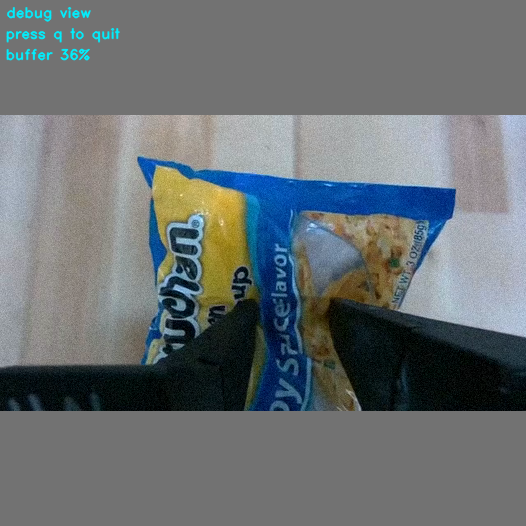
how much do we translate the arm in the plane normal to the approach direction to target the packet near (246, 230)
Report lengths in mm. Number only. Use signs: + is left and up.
17, 35

